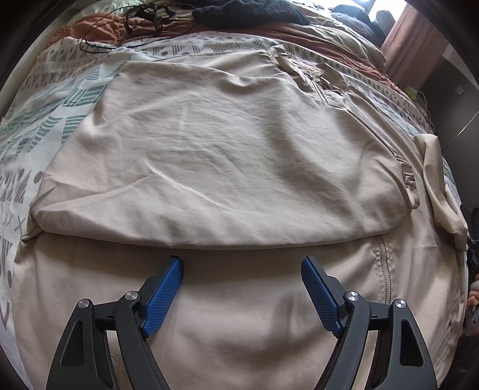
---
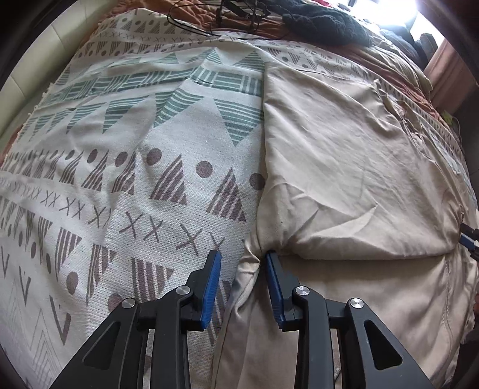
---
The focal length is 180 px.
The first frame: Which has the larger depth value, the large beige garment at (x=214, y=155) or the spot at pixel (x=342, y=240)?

the large beige garment at (x=214, y=155)

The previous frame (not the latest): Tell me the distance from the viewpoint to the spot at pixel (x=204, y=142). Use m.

0.160 m

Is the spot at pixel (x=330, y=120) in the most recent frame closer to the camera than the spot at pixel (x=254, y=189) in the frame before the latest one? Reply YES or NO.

NO

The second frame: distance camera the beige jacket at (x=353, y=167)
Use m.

0.172 m

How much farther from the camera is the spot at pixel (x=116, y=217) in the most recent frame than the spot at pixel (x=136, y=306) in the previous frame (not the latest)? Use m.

0.052 m

